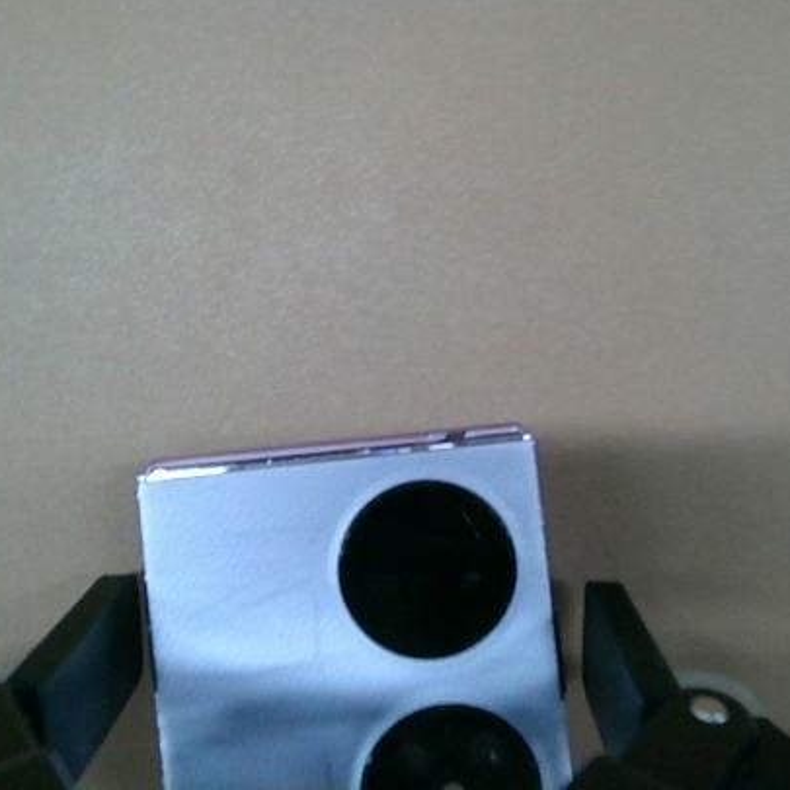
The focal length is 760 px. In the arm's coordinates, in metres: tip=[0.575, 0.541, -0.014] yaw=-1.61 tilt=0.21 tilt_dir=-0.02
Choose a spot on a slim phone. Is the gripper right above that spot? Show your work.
Slim phone: pixel (355, 625)
Spot straight below the gripper: (368, 599)
Error right in the picture ≈ 0.000 m
Error up in the picture ≈ 0.004 m
Picture right, in the arm's axes = (cos(yaw), sin(yaw)) = (cos(-1.61), sin(-1.61)) = (-0.039, -0.999)
Picture up, in the arm's axes = (-sin(yaw), cos(yaw)) = (0.999, -0.039)
Move = error right × picture right + error up × picture up = 0.000 × (-0.039, -0.999) + 0.004 × (0.999, -0.039) = (0.004, 0.000) m
Goal = tip + move = (0.575, 0.541) + (0.004, 0.000) = (0.579, 0.541) m
Distance to move = √(0.004² + 0.000²) = 0.004 m
Lined up (within 0.02 m)? 0.004 < 0.02, so yes
